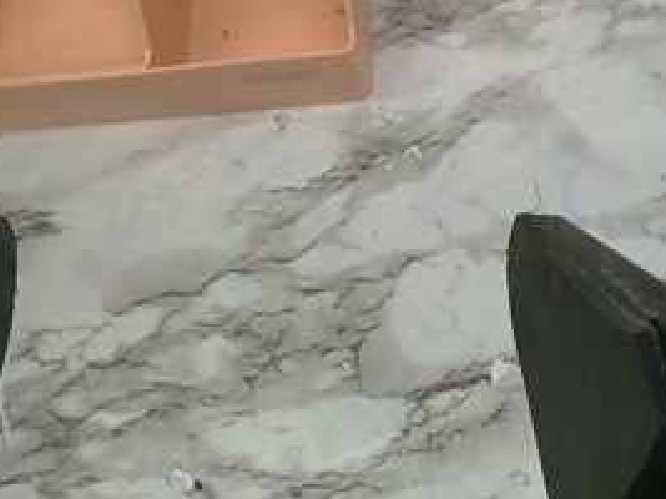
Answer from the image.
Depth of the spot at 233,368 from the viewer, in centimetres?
Depth: 38.1 centimetres.
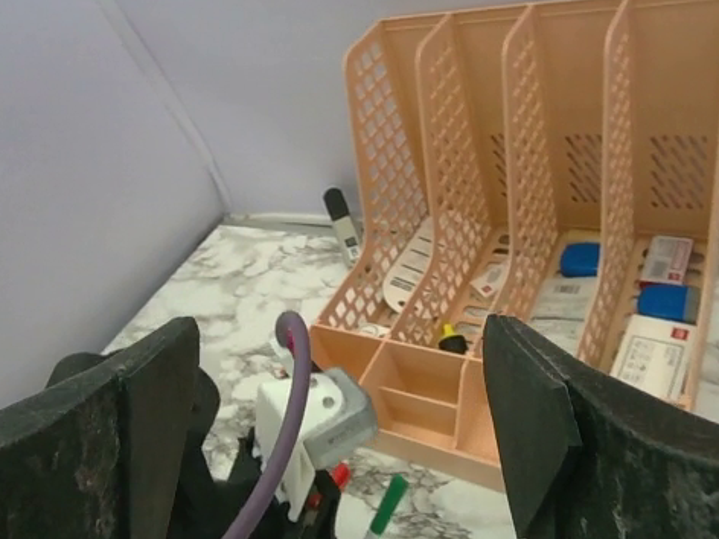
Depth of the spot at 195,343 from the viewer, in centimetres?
Depth: 14.5 centimetres.
